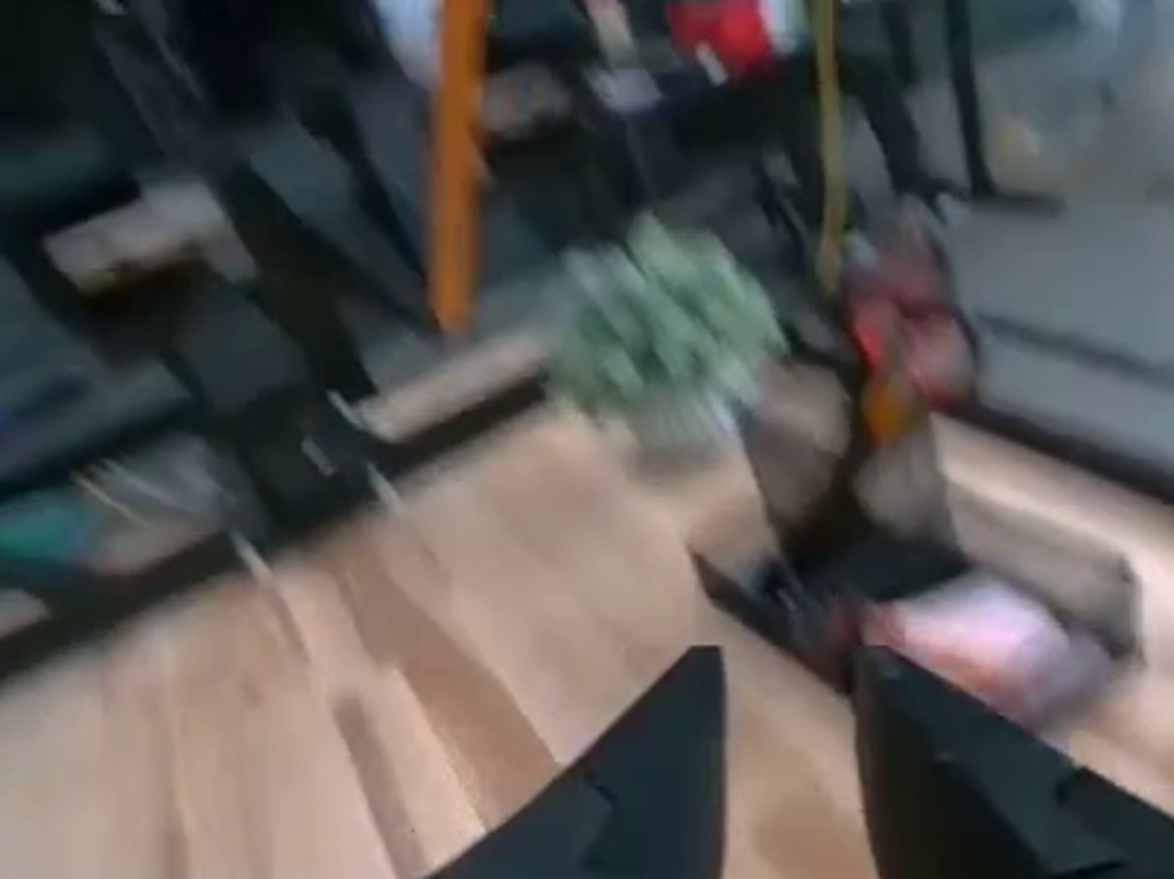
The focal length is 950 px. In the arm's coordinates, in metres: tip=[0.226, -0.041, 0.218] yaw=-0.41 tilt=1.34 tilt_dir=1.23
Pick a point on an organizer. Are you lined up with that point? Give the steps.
Organizer: at (933, 576)
Going straight down, the gripper lands: below the picture
Gap right in the picture ≈ 0.030 m
Gap up in the picture ≈ 0.287 m
Picture right, in the arm's axes = (cos(yaw), sin(yaw)) = (cos(-0.41), sin(-0.41)) = (0.917, -0.399)
Picture up, in the arm's axes = (-sin(yaw), cos(yaw)) = (0.399, 0.917)
Move = gap right · picture right + gap up · picture up = 0.030 · (0.917, -0.399) + 0.287 · (0.399, 0.917) = (0.142, 0.251) m
New position = tip + move = (0.226, -0.041) + (0.142, 0.251) = (0.368, 0.210) m
Distance to move = √(0.142² + 0.251²) = 0.288 m
Lined up (within 0.02 m)? 0.288 ≥ 0.02, so no
